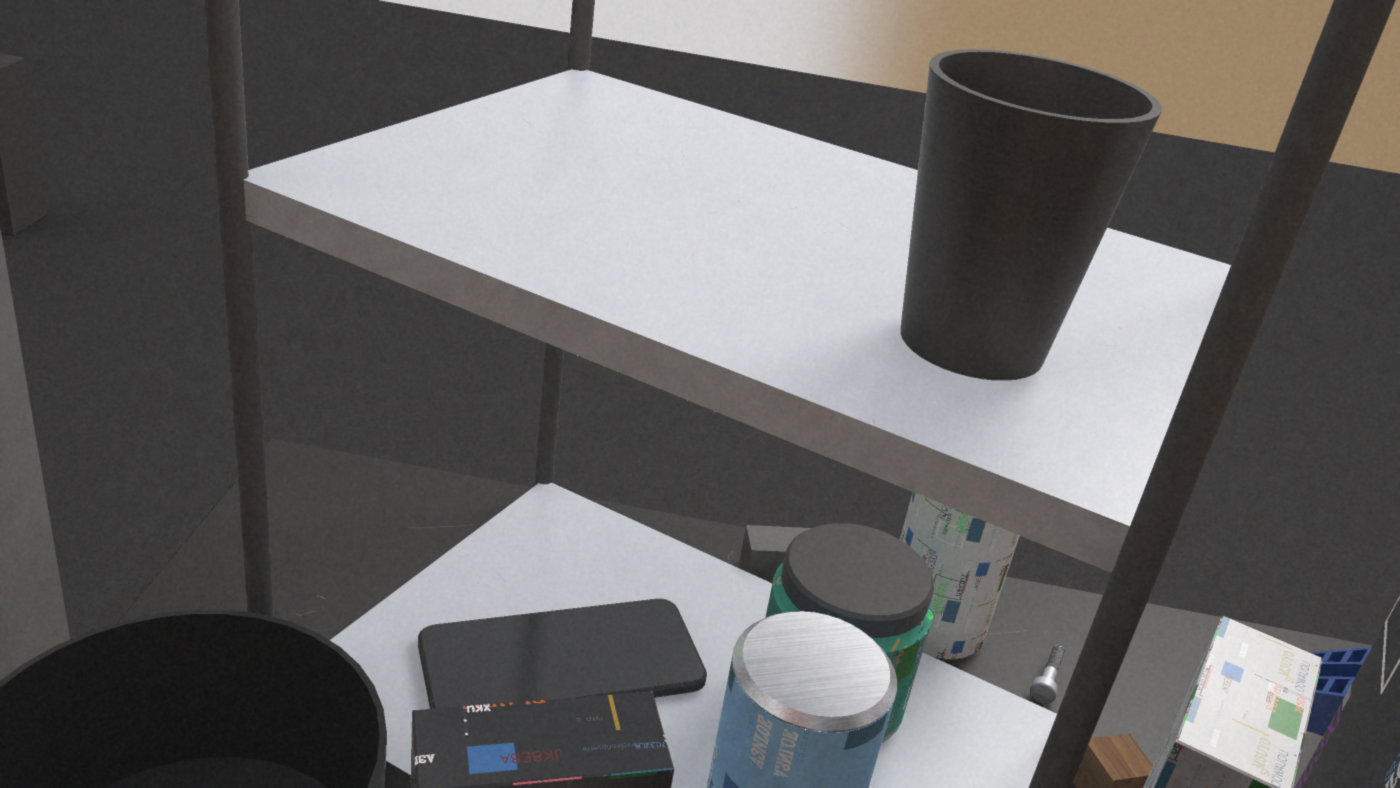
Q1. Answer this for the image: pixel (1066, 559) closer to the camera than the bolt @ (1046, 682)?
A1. No

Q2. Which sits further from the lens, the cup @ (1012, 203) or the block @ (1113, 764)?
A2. The block

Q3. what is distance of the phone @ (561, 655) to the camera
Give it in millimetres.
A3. Approximately 665 millimeters

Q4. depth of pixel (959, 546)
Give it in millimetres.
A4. Approximately 695 millimeters

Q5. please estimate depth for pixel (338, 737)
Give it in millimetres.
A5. Approximately 574 millimeters

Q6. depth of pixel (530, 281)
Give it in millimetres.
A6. Approximately 440 millimeters

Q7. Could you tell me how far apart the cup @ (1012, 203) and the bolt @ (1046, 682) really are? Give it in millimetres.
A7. Approximately 418 millimeters

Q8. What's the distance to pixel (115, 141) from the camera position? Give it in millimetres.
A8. Approximately 3335 millimeters

